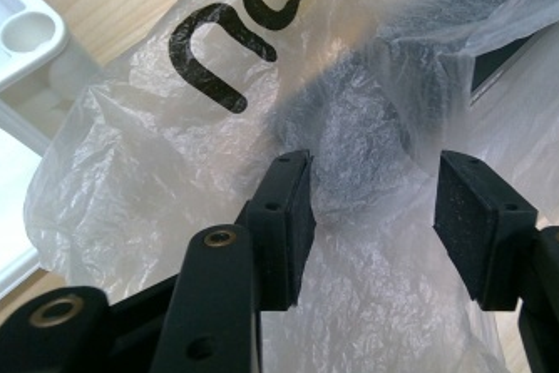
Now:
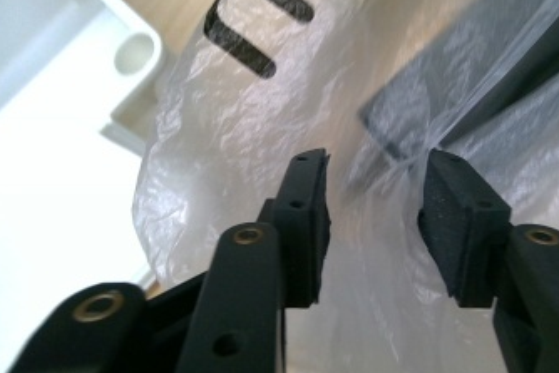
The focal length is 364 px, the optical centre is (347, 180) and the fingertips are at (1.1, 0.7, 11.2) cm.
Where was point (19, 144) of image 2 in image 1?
out of view
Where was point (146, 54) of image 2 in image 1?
[44, 35]
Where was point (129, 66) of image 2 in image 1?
[20, 44]
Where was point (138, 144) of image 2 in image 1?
[24, 128]
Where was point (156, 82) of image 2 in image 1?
[52, 65]
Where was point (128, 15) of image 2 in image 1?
out of view
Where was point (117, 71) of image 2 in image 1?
[4, 47]
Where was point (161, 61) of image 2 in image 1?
[62, 44]
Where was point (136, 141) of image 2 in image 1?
[22, 124]
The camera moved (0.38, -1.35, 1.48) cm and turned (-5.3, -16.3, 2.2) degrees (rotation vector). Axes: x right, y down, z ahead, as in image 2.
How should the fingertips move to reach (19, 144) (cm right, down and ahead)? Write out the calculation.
Same point in image 1: out of view, so can't triangulate
Estimated depth ~ 22.6 cm
Right of the camera ~ -20.7 cm
Down from the camera ~ -2.2 cm
Offset = (right, down, depth) - fingertips = (-20.7, -2.2, 22.6) - (1.1, 0.7, 11.2) = (-21.8, -2.9, 11.4) cm
Would closing now pinch that exact spot? no
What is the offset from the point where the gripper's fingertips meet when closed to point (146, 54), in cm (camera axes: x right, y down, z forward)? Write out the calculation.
Same point in image 1: (44, 35)
Lens distortion: small
With the camera's turn undone = (44, 35) rotated by (5.3, 16.3, -2.2) degrees = (177, 31)
Shift in x = 177 - 146 = 31 px
Pixels from centre = 177 - 347 = -170 px
Depth = (focal length * move right - pixels from centre * move ahead) / shift = (364 * 0.38 - (-170) * 1.48) / 31 = (138.32 - (-251.6)) / 31 = 389.92 / 31 = 12.6 cm
Right of the camera = (x - centre x) * depth / focal length = (146 - 347) * 12.6 / 364 = -7.0 cm
Down from the camera = (y - centre y) * depth / focal length = (54 - 180) * 12.6 / 364 = -4.4 cm
Offset = (right, down, depth) - fingertips = (-7.0, -4.4, 12.6) - (1.1, 0.7, 11.2) = (-8.1, -5.1, 1.4) cm
Would closing now pinch that exact spot? no
